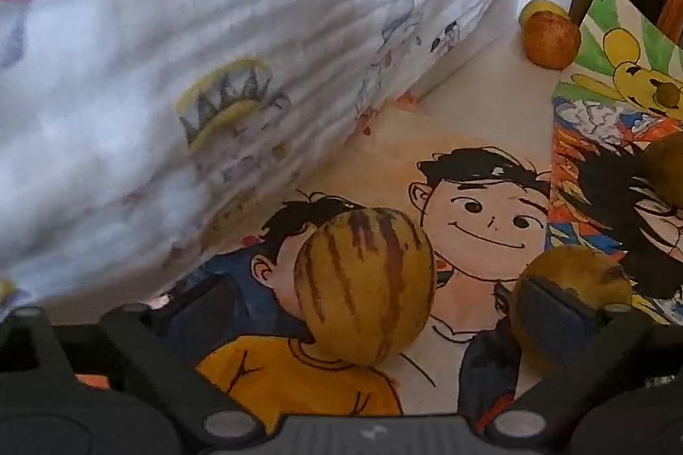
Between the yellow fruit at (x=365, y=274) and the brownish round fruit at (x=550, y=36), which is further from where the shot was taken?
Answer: brownish round fruit
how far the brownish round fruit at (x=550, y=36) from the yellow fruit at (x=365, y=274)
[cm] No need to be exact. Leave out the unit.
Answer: 41
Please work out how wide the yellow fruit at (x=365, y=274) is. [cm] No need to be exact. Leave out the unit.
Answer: 5
